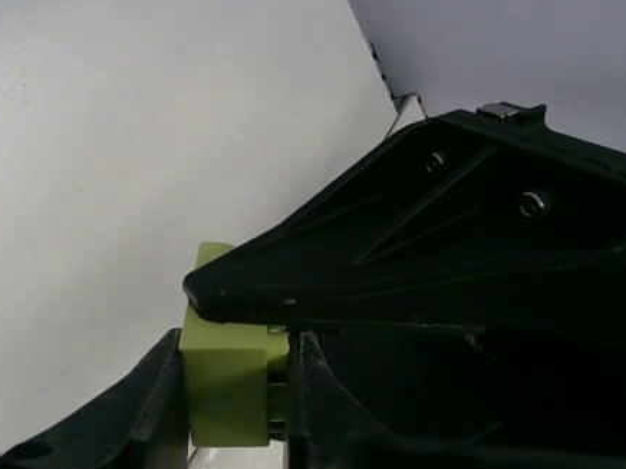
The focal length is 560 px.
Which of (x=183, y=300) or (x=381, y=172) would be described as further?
(x=183, y=300)

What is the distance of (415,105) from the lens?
764 millimetres

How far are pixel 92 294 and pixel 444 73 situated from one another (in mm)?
527

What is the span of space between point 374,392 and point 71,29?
34.4 cm

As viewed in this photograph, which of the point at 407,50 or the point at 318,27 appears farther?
the point at 407,50

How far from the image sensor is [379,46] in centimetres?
74.0

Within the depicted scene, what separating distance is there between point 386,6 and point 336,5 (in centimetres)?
9.5

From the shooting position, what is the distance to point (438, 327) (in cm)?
11.6

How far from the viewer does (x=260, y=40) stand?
53.2 centimetres

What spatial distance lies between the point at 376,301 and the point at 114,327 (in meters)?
0.327

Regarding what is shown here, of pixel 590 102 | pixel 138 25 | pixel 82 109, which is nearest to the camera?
pixel 82 109

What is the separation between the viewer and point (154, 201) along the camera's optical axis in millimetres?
430

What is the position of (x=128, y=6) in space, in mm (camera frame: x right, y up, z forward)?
(-137, 169, 417)

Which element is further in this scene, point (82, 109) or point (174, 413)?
point (82, 109)

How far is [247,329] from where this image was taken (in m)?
0.124

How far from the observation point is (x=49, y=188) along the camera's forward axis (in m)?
0.361

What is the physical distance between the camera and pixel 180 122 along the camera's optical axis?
1.486ft

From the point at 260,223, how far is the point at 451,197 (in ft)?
1.316

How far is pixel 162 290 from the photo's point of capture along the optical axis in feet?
1.422

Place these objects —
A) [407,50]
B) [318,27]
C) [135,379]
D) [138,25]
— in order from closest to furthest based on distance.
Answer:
[135,379]
[138,25]
[318,27]
[407,50]

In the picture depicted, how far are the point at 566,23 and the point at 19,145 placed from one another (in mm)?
556

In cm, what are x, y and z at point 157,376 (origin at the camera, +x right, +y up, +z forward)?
(-3.0, -2.8, 10.5)

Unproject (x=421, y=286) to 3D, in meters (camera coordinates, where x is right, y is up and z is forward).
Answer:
(0.021, -0.010, 0.113)
